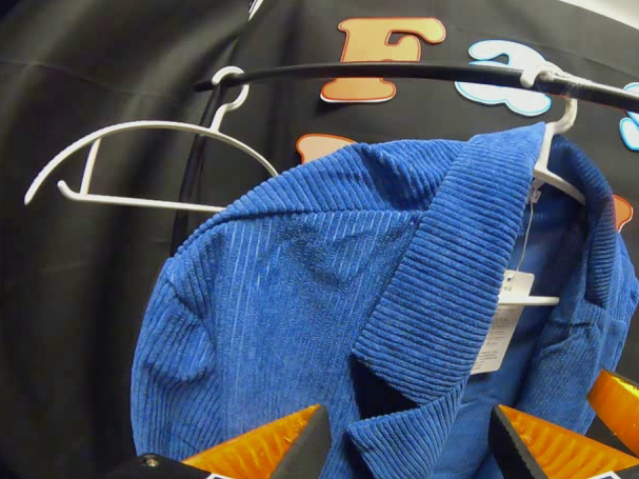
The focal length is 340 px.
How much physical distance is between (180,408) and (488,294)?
0.160 metres

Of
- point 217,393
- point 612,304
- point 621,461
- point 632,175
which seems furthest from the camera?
point 632,175

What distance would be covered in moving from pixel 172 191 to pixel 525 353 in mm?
778

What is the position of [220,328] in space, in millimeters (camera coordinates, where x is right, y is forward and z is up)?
(-43, 133, -41)

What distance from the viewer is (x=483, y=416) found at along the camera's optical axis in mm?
223

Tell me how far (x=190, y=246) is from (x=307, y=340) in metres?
0.068

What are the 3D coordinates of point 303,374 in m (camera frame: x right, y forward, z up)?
(-0.010, 0.144, -0.069)

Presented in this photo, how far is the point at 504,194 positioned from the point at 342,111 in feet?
2.194

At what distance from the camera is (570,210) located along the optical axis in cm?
18.4

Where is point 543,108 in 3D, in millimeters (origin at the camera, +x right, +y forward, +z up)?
(467, 566, 340)

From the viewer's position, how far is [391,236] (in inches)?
5.70

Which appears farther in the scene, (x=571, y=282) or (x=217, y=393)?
(x=571, y=282)

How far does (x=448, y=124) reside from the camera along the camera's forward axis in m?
0.639

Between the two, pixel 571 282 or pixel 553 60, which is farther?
pixel 553 60

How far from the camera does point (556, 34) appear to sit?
0.542 meters

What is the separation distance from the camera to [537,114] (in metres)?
0.572

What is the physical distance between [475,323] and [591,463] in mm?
87

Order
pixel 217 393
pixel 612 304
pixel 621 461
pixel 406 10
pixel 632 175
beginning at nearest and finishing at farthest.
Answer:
pixel 621 461
pixel 217 393
pixel 612 304
pixel 632 175
pixel 406 10

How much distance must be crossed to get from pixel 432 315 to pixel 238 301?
8.2 cm

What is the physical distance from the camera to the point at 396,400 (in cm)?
14.6

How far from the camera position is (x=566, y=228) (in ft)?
0.622

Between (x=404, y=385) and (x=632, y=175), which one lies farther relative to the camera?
(x=632, y=175)

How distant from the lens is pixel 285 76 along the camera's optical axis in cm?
29.6
